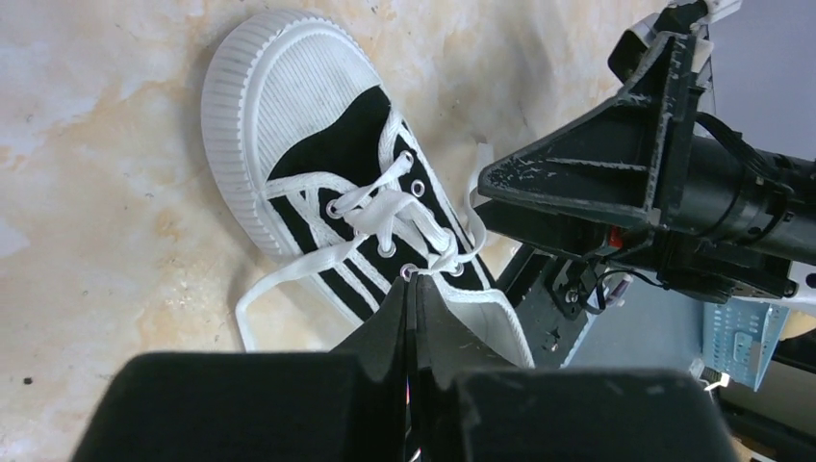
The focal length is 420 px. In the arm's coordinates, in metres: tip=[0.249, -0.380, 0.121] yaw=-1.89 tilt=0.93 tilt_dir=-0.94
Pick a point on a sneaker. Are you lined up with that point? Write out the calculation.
Sneaker: pixel (332, 192)
Going straight down, the gripper lands at: (341, 258)
Gap right in the image ≈ -0.002 m
Gap up in the image ≈ 0.030 m
Image right, in the arm's axes = (cos(yaw), sin(yaw)) = (cos(-1.89), sin(-1.89)) = (-0.314, -0.949)
Image up, in the arm's axes = (-sin(yaw), cos(yaw)) = (0.949, -0.314)
Move = gap right * image right + gap up * image up = -0.002 * (-0.314, -0.949) + 0.030 * (0.949, -0.314) = (0.029, -0.008) m
Goal = tip + move = (0.249, -0.380) + (0.029, -0.008) = (0.278, -0.388) m
Distance to move = sqrt(0.029^2 + (-0.008)^2) = 0.030 m
Lined up (within 0.02 m)? 0.030 >= 0.02, so no
